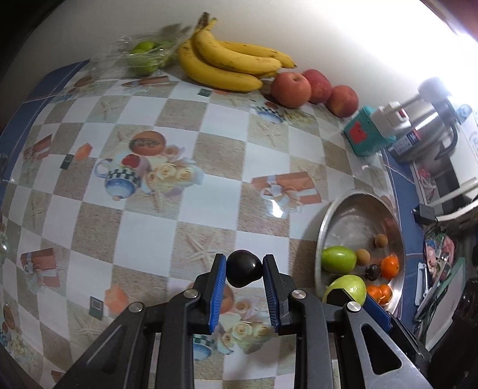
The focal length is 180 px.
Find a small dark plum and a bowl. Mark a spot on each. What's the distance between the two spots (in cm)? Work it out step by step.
Small dark plum: pixel (243, 268), depth ≈ 11.5 cm
Bowl: pixel (328, 215), depth ≈ 20.6 cm
Offset across the image ≈ 10.9 cm
Depth offset = 20.6 - 11.5 = 9.1 cm
Total distance = sqrt(offset across the image^2 + depth offset^2) = sqrt(10.9^2 + 9.1^2) = 14.2 cm
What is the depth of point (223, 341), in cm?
16.4
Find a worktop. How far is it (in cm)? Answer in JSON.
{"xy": [208, 156], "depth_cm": 22.4}
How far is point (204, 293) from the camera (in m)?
0.077
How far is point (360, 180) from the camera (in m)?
0.292
